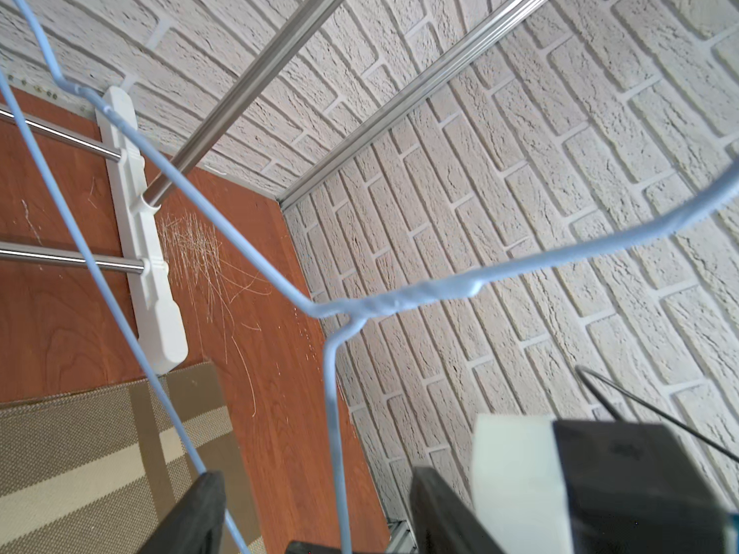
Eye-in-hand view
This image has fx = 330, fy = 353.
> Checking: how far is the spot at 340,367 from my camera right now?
Its depth is about 74.4 centimeters.
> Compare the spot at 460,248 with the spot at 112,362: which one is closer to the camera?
Should be the spot at 112,362.
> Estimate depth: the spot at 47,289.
Close to 29.4 centimeters.
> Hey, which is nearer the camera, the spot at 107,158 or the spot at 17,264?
The spot at 17,264, it seems.
